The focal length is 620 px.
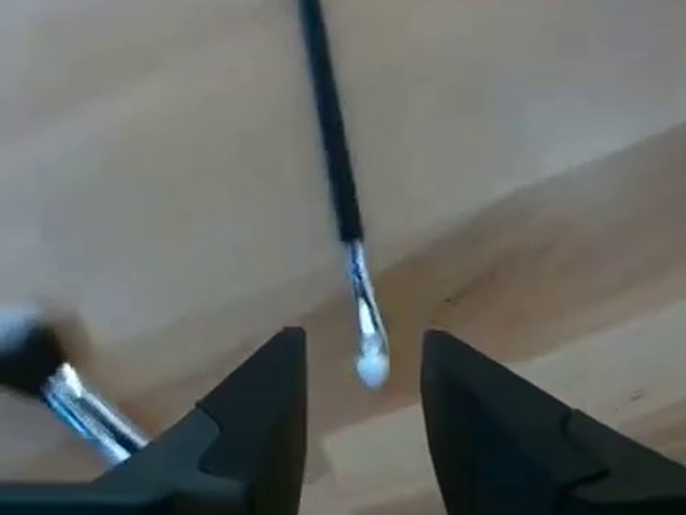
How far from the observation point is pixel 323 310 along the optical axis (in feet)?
0.536

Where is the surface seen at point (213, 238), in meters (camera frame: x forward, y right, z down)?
(0.160, -0.034, -0.005)

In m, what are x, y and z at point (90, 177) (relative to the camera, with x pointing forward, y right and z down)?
(0.158, -0.066, -0.021)

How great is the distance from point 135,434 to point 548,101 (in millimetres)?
139

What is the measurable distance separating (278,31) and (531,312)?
98 millimetres

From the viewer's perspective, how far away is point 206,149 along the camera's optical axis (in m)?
0.157

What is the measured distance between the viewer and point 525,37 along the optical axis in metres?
0.155

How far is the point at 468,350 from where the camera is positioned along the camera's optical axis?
9.8cm

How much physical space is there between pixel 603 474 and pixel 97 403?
0.451 ft

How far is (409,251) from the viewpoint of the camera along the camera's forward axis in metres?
0.162

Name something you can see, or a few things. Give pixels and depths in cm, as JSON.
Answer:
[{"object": "fluffy-headed brush", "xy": [10, 348], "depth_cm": 15.3}]

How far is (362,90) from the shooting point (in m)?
0.156

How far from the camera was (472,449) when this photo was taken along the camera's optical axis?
83 millimetres

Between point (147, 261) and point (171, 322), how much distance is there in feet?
0.057

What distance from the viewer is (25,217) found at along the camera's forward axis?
0.520 feet
